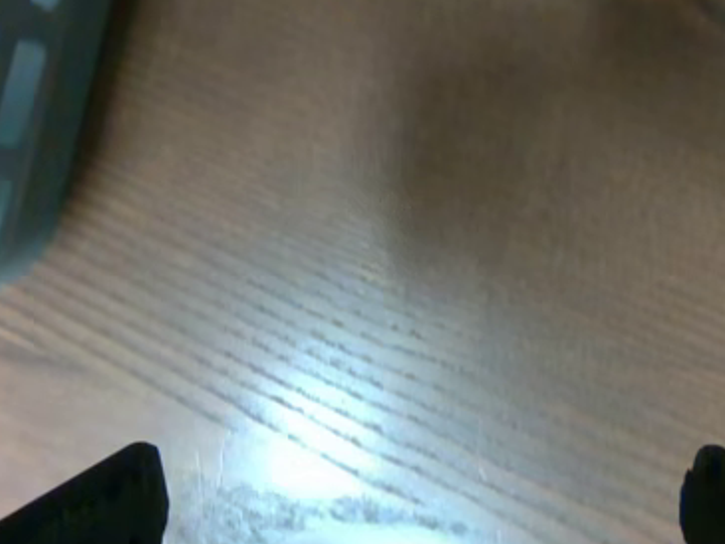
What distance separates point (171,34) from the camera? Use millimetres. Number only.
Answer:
216
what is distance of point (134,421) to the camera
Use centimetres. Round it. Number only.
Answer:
23
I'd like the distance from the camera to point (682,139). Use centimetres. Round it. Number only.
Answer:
20
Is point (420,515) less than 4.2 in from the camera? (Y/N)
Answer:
N
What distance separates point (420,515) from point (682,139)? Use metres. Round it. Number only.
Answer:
0.15
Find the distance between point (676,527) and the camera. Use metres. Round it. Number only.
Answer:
0.21
